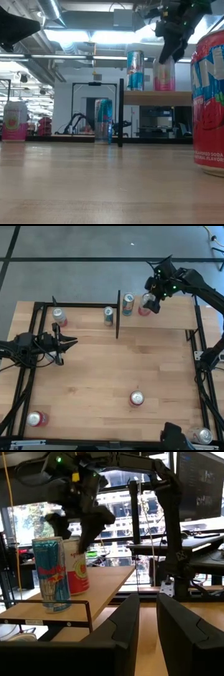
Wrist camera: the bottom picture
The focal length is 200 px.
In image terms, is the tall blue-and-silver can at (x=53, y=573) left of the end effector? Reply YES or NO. YES
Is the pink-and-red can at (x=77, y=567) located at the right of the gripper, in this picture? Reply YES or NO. NO
